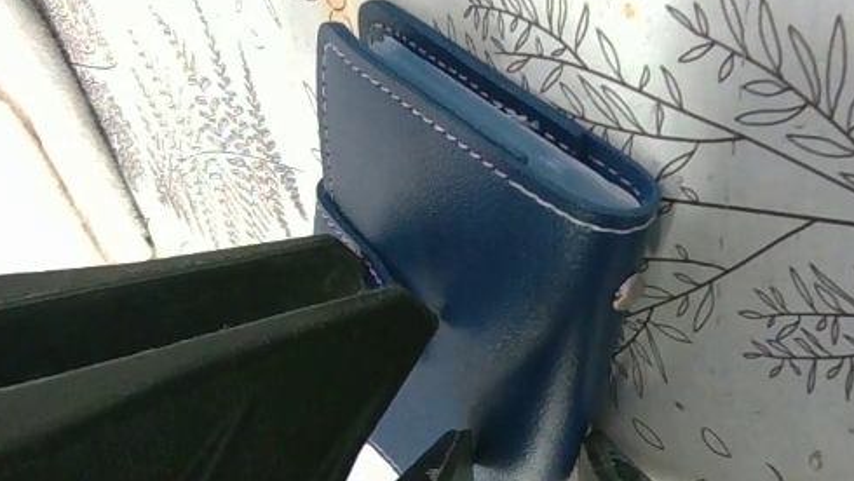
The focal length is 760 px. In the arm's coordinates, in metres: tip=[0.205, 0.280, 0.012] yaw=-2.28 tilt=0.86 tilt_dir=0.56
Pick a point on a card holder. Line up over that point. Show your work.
Card holder: pixel (488, 204)
Going straight down, the gripper lands at: (526, 444)
Offset right in the image ≈ -0.005 m
Offset up in the image ≈ 0.051 m
Image right, in the arm's axes = (cos(yaw), sin(yaw)) = (cos(-2.28), sin(-2.28)) = (-0.651, -0.759)
Image up, in the arm's axes = (-sin(yaw), cos(yaw)) = (0.759, -0.651)
Move = offset right × image right + offset up × image up = -0.005 × (-0.651, -0.759) + 0.051 × (0.759, -0.651) = (0.042, -0.029) m
New position = tip + move = (0.205, 0.280) + (0.042, -0.029) = (0.247, 0.251) m
Length of the move = √(0.042² + (-0.029)²) = 0.051 m
Lined up before moving (within 0.02 m)? 0.051 ≥ 0.02, so no
